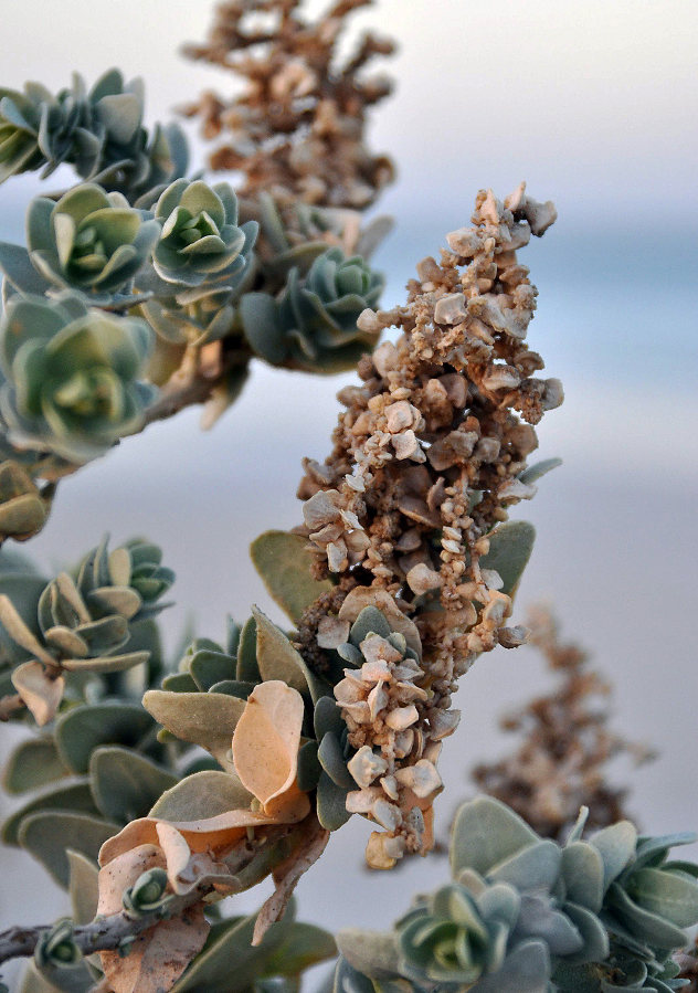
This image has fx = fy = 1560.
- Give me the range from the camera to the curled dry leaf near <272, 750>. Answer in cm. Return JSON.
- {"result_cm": 25.1}
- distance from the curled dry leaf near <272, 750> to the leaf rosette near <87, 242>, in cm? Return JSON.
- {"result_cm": 8.5}
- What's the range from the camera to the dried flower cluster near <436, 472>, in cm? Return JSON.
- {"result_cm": 25.9}
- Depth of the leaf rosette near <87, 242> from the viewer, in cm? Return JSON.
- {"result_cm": 23.8}
